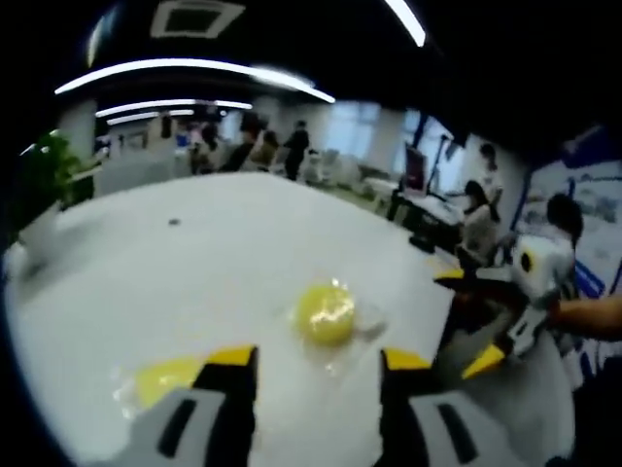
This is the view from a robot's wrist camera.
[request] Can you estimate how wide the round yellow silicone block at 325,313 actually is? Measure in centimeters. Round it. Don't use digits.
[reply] seven centimetres
